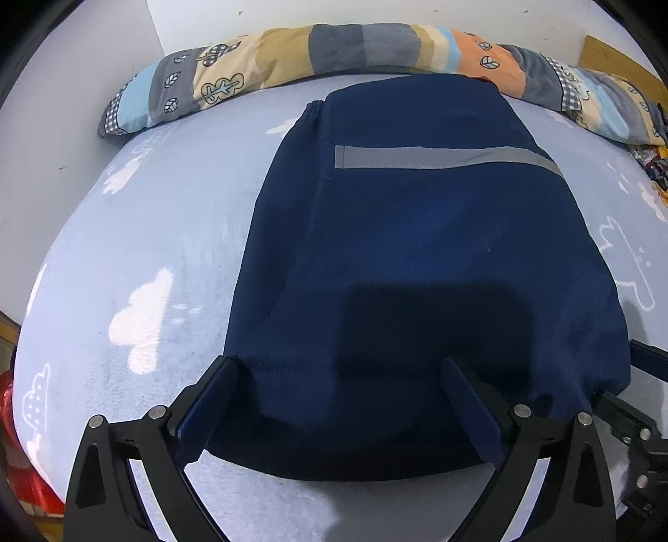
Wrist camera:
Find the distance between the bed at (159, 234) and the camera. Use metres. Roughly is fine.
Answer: 0.22 m
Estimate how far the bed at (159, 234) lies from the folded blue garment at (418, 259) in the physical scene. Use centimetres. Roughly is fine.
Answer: 24 cm
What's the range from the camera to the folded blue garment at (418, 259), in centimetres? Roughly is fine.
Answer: 12 cm
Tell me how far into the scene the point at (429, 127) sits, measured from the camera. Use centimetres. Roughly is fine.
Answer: 17 cm
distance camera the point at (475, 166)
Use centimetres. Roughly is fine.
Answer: 14 cm
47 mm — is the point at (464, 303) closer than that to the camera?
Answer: No
